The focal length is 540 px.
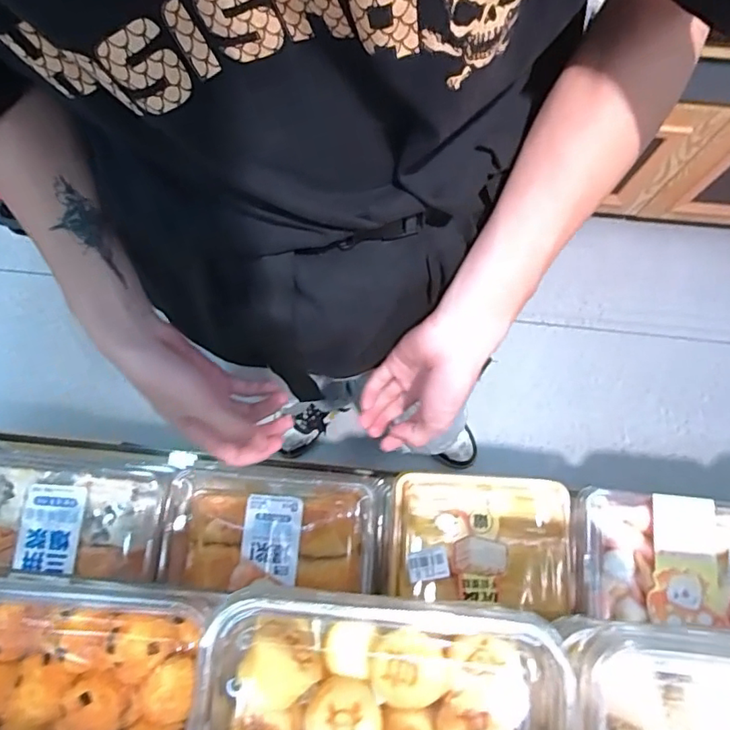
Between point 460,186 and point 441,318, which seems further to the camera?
point 441,318

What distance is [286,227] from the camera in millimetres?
328

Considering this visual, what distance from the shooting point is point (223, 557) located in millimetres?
537

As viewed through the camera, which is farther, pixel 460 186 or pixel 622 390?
pixel 622 390

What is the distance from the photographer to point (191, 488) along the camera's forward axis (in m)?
0.54

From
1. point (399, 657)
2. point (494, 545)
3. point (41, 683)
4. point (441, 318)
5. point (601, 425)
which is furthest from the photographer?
point (601, 425)

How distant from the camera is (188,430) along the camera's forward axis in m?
0.38

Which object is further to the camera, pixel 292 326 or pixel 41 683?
pixel 292 326

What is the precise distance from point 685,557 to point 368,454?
0.76 m

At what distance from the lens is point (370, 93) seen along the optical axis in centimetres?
25.7

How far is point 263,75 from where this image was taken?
0.24 m

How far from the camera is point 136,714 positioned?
295 millimetres

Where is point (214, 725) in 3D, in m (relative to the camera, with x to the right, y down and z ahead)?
(-0.066, 0.158, 0.236)

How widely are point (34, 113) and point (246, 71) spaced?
19.1cm

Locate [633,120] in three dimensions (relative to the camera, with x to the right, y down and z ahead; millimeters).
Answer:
(153, -140, 307)

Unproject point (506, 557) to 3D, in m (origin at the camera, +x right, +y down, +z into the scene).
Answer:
(0.141, 0.192, 0.536)

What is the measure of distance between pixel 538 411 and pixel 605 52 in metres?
1.01

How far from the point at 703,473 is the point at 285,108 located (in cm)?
126.9

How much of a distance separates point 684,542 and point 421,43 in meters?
0.53

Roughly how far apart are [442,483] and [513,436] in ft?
2.29

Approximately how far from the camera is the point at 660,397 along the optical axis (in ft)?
4.10

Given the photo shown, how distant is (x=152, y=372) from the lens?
1.230ft

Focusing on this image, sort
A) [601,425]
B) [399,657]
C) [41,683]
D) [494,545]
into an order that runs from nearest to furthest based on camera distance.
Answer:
1. [399,657]
2. [41,683]
3. [494,545]
4. [601,425]
